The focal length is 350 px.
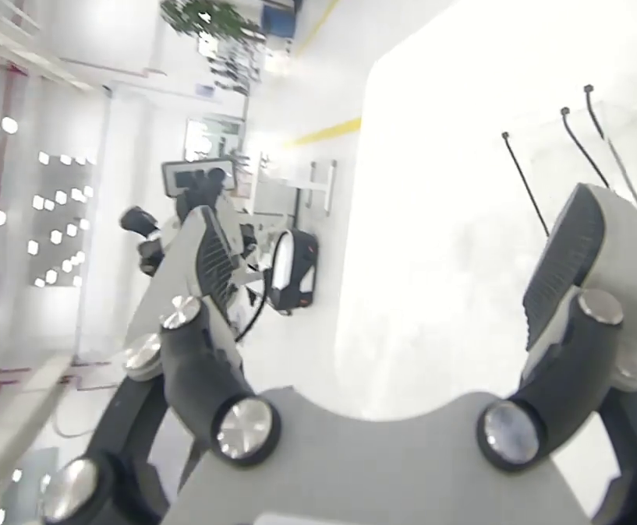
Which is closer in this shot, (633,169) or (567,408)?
(567,408)

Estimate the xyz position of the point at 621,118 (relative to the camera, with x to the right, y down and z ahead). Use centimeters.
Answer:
(20.2, -9.3, 18.5)

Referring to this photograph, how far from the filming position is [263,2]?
4354 mm

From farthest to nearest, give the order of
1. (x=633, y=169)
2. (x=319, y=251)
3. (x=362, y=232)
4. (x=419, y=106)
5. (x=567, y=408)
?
(x=319, y=251) → (x=362, y=232) → (x=419, y=106) → (x=633, y=169) → (x=567, y=408)

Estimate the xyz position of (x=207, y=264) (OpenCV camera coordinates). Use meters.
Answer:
(-0.030, -0.001, 0.108)

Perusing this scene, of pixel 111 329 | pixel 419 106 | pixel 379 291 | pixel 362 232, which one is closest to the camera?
pixel 419 106

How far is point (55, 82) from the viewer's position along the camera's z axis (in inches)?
235.97

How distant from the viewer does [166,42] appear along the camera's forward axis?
5.797 m

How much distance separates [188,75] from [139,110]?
101.1 cm

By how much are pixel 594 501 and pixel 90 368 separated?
772.2 cm

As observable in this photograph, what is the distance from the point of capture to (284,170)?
182.08 inches

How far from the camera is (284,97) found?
4.959m

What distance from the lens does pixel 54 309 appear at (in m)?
6.808

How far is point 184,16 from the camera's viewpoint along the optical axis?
15.634ft

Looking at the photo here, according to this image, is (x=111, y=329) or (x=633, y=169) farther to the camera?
(x=111, y=329)

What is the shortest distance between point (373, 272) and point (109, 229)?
7.089 meters

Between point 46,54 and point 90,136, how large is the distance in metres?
1.322

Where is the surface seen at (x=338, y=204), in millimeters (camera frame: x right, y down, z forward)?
(176, -486, 2794)

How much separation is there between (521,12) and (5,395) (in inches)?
313.17

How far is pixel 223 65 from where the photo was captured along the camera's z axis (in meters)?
5.787

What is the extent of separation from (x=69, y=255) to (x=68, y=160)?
1.575 meters

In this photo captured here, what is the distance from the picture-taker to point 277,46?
16.619 feet

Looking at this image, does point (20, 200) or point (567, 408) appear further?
point (20, 200)
